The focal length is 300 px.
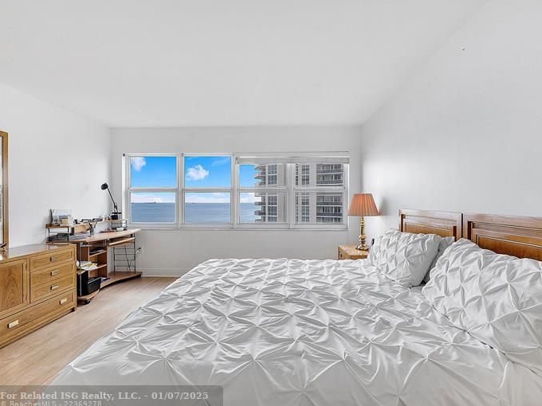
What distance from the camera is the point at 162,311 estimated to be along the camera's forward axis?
1.66 meters

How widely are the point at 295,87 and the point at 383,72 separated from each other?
0.90m

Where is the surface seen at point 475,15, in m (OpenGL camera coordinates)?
(1.35, 1.24, -1.95)

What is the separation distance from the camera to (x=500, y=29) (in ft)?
5.71

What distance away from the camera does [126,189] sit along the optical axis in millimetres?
5216

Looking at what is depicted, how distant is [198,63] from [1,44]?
1.49m

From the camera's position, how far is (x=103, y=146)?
4883mm

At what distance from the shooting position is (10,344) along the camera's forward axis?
2.71m

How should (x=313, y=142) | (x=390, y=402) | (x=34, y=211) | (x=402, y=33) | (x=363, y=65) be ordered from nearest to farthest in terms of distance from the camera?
(x=390, y=402) < (x=402, y=33) < (x=363, y=65) < (x=34, y=211) < (x=313, y=142)

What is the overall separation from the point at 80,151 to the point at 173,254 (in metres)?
2.07

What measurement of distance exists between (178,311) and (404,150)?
2.69 m

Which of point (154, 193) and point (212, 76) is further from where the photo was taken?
point (154, 193)

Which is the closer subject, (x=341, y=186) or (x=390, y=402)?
(x=390, y=402)

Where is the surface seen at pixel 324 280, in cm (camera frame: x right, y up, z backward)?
(42, -60, -228)

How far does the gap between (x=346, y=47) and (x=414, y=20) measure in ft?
1.71

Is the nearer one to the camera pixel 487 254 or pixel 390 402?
pixel 390 402

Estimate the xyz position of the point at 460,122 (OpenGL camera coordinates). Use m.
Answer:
(1.37, 0.59, -2.14)

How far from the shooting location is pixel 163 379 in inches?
43.6

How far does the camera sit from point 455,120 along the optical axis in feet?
7.21

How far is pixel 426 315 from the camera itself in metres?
1.56

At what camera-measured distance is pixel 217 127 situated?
4.97 meters

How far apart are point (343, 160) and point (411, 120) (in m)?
2.00

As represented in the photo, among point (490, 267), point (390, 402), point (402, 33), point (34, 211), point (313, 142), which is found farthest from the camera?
point (313, 142)
